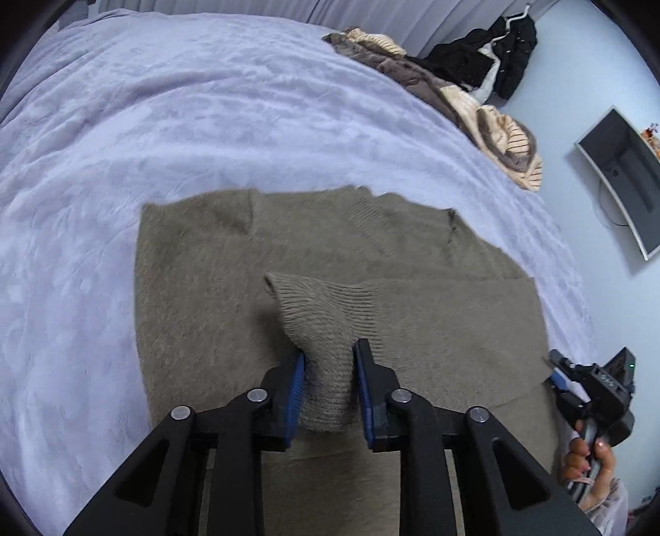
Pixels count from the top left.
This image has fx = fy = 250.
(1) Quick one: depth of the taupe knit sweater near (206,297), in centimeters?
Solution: 13.8 cm
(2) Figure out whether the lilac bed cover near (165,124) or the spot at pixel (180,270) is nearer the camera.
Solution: the spot at pixel (180,270)
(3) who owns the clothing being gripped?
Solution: Can't tell from a photo.
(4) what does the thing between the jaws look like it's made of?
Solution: It looks like a soft knit fabric with a ribbed edge.
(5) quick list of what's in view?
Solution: A taupe knit garment on a lilac bed cover, other clothes and a hanger at the back, a wall-mounted screen, two black gripper jaws, and a hand holding a black and grey device.
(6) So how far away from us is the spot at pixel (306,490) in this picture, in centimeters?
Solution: 10.6 cm
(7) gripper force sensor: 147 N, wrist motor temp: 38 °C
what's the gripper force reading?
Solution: 147 N
